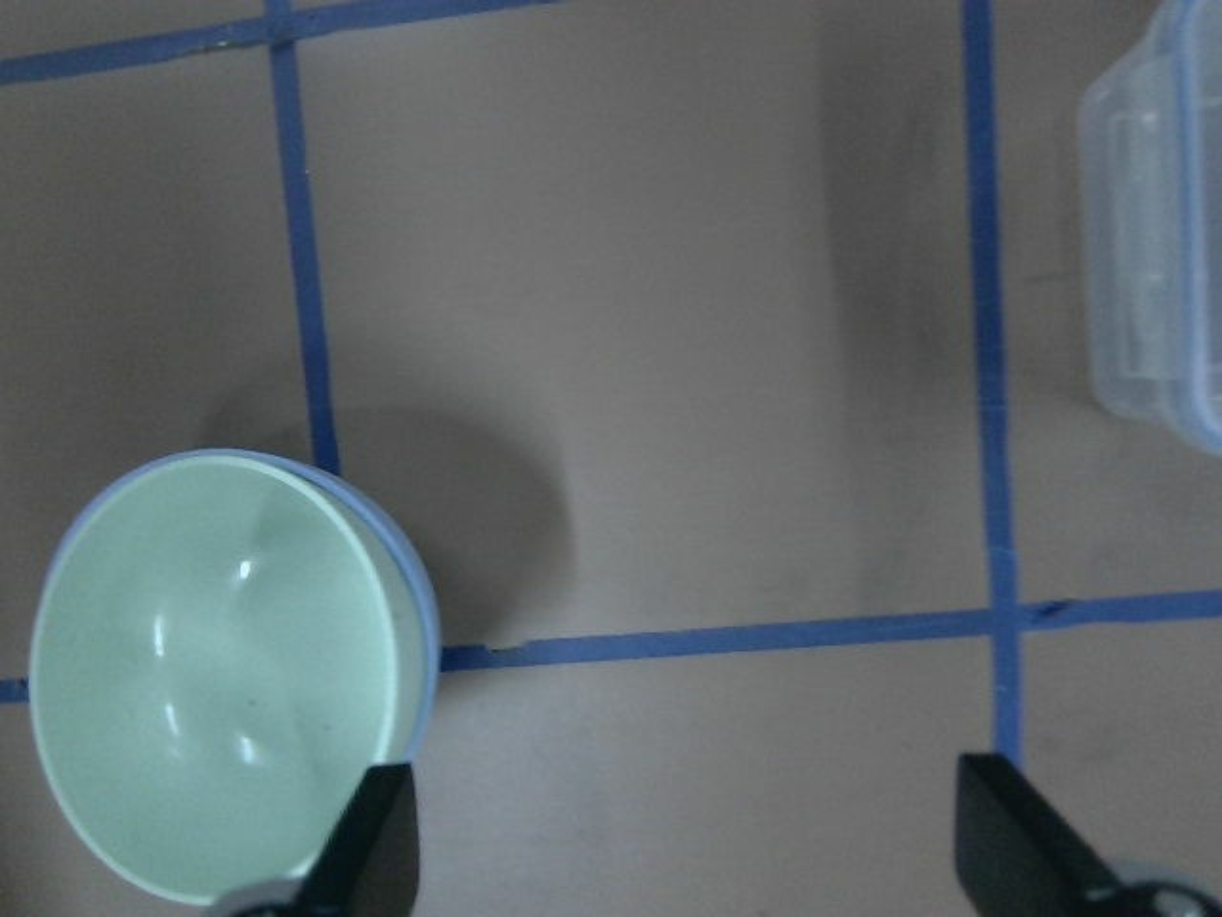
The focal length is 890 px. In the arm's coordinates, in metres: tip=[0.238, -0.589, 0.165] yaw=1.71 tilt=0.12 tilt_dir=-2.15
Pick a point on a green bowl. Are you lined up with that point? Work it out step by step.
Green bowl: pixel (231, 660)
Spot straight below the gripper: (691, 600)
Error right in the picture ≈ -0.173 m
Error up in the picture ≈ -0.020 m
Picture right, in the arm's axes = (cos(yaw), sin(yaw)) = (cos(1.71), sin(1.71)) = (-0.139, 0.990)
Picture up, in the arm's axes = (-sin(yaw), cos(yaw)) = (-0.990, -0.139)
Move = error right × picture right + error up × picture up = -0.173 × (-0.139, 0.990) + (-0.020) × (-0.990, -0.139) = (0.044, -0.168) m
New position = tip + move = (0.238, -0.589) + (0.044, -0.168) = (0.282, -0.757) m
Distance to move = √(0.044² + (-0.168)²) = 0.174 m
Lined up (within 0.02 m)? 0.174 ≥ 0.02, so no
